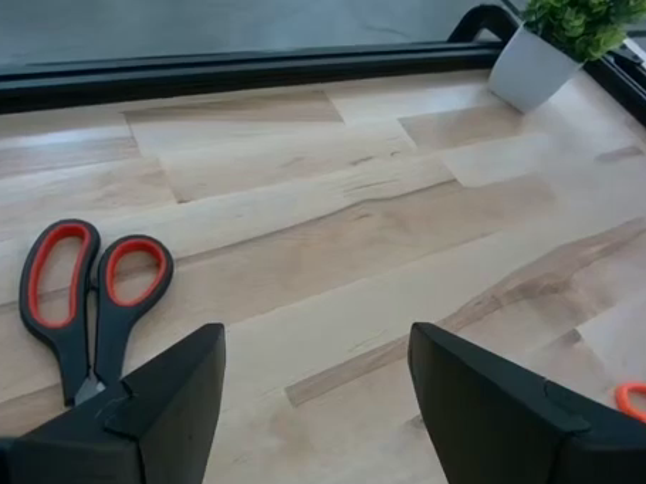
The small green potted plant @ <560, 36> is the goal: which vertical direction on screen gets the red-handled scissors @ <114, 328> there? up
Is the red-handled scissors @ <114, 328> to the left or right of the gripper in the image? left
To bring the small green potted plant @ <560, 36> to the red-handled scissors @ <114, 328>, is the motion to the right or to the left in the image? left
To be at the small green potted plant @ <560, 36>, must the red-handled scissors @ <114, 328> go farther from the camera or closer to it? farther
